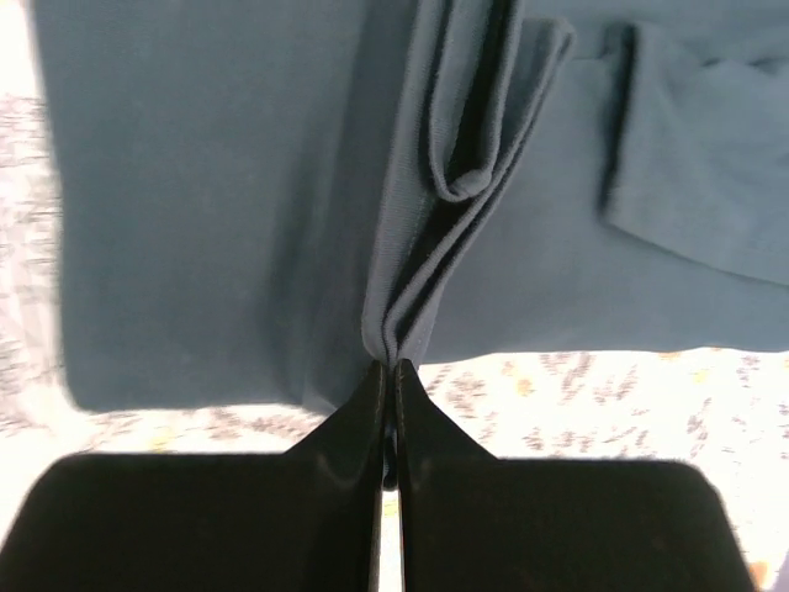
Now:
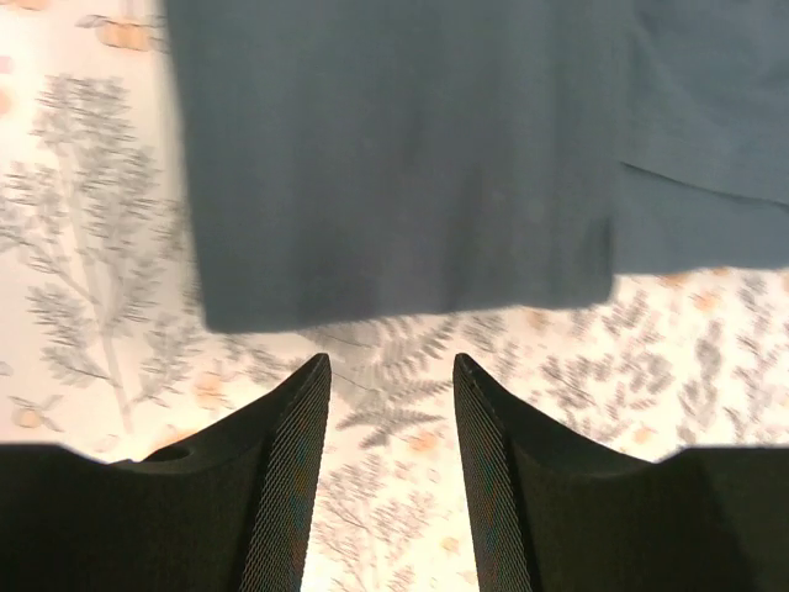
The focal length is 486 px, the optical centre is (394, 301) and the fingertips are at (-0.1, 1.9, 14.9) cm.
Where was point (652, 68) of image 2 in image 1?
[675, 141]
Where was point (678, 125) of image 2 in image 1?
[695, 202]
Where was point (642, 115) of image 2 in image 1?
[658, 188]
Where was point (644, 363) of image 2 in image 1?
[629, 436]
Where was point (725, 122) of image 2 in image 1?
[743, 201]
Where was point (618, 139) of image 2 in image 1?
[627, 208]
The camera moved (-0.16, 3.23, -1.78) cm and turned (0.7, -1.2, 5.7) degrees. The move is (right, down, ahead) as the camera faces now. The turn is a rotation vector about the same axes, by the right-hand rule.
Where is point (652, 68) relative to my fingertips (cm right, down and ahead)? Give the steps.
In image 1: (675, 141)
Lens distortion: small
Corrected for the turn = (675, 141) rotated by (-0.7, 1.2, -5.7) degrees = (670, 118)
Parallax in y = 118 - 68 = 50 px
Pixels from centre = 118 - 301 = -183 px
Depth = (focal length * move down - pixels from centre * move ahead) / parallax = (486 * 3.23 - (-183) * (-1.78)) / 50 = (1569.78 - 325.74) / 50 = 1244.04 / 50 = 24.9 cm
Right of the camera ~ 13.5 cm
Down from the camera ~ -12.1 cm
Offset = (right, down, depth) - fingertips = (13.5, -12.1, 24.9) - (-0.1, 1.9, 14.9) = (13.6, -14.0, 10.0) cm
Would closing now pinch that exact spot? no
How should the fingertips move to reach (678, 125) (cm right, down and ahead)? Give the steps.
In image 1: (695, 202)
Lens distortion: small
Corrected for the turn = (695, 202) rotated by (-0.7, 1.2, -5.7) degrees = (697, 177)
Parallax in y = 177 - 125 = 52 px
Pixels from centre = 177 - 301 = -124 px
Depth = (focal length * move down - pixels from centre * move ahead) / parallax = (486 * 3.23 - (-124) * (-1.78)) / 52 = (1569.78 - 220.72) / 52 = 1349.06 / 52 = 25.9 cm
Right of the camera ~ 15.3 cm
Down from the camera ~ -9.6 cm
Offset = (right, down, depth) - fingertips = (15.3, -9.6, 25.9) - (-0.1, 1.9, 14.9) = (15.4, -11.5, 11.0) cm
Would closing now pinch that exact spot? no
